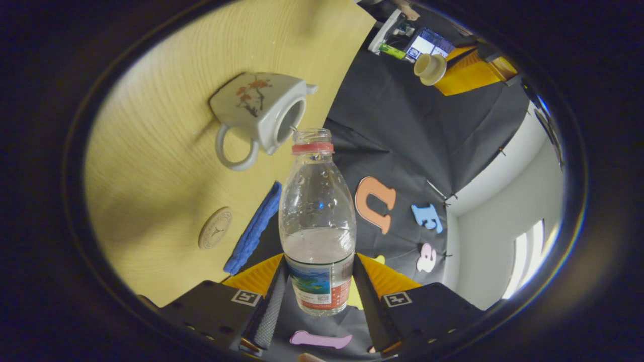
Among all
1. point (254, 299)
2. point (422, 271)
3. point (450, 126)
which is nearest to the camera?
point (254, 299)

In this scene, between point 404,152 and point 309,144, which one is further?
point 404,152

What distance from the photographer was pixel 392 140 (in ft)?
3.750

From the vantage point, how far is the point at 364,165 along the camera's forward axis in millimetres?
1056

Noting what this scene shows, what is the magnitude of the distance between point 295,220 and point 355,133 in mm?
1221

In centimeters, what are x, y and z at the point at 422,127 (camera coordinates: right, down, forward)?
(76.9, -50.7, 100.6)

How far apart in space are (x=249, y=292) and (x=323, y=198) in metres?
0.081

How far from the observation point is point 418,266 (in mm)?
831

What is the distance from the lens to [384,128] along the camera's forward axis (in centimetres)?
108.9

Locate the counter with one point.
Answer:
(166, 201)

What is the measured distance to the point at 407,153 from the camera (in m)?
1.193

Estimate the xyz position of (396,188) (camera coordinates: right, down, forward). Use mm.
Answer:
(541, 32, 1102)

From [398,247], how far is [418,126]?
99.7 cm

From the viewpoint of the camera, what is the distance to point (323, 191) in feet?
0.345

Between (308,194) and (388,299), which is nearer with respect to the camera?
(388,299)

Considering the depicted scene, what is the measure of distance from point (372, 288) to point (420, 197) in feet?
4.555

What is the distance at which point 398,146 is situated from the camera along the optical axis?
3.845ft

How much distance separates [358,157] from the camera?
1.077 m
